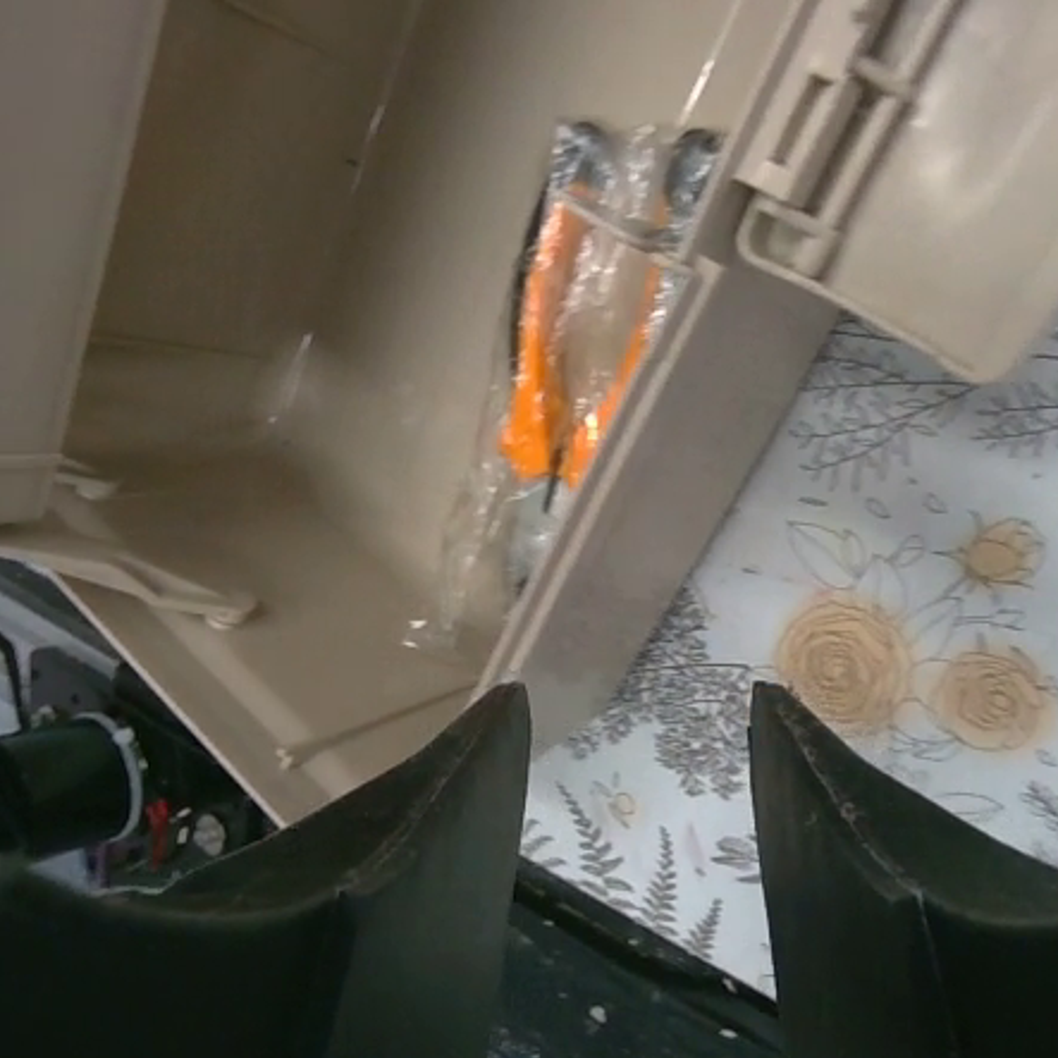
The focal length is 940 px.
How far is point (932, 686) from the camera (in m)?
0.255
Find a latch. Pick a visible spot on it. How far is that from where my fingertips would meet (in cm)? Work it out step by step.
Where the fingertips would meet: pixel (636, 707), depth ≈ 14.9 cm
Latch: pixel (860, 58), depth ≈ 14.6 cm
Ahead = object depth − fingertip depth = 14.6 − 14.9 = -0.3 cm
Right of the fingertips ≈ 3.5 cm
Down from the fingertips ≈ -10.2 cm
Total distance = √(ahead² + right² + down²) = √((-0.3)² + 3.5² + (-10.2)²) = 10.8 cm
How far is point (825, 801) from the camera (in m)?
0.094
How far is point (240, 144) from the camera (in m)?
0.296
